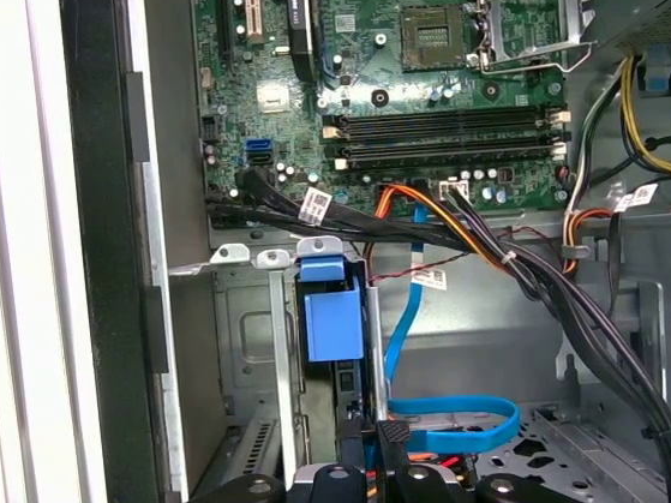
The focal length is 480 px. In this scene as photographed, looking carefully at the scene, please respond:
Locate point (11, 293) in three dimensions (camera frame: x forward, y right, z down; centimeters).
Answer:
(34.4, -23.6, 3.1)

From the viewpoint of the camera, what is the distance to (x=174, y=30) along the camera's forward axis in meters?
0.266

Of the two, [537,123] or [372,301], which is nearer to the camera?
[372,301]

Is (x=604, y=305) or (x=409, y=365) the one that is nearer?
(x=604, y=305)

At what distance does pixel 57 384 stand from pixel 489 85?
1.225 feet

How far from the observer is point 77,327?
344 mm

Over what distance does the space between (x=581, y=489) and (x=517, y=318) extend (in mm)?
126

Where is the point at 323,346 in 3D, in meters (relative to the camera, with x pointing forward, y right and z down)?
(0.181, -0.005, 0.036)

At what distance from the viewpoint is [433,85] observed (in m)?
0.322

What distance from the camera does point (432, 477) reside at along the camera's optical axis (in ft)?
0.362

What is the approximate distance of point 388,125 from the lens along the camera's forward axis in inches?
12.48

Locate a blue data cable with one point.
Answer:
(462, 442)

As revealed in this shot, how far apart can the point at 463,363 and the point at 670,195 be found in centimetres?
18.6

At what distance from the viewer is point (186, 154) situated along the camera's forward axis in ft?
0.874

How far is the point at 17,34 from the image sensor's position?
1.118ft

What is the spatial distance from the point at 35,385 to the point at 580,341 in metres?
0.362

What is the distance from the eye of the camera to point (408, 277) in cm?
33.9

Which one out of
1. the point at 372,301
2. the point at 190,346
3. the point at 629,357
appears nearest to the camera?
the point at 372,301
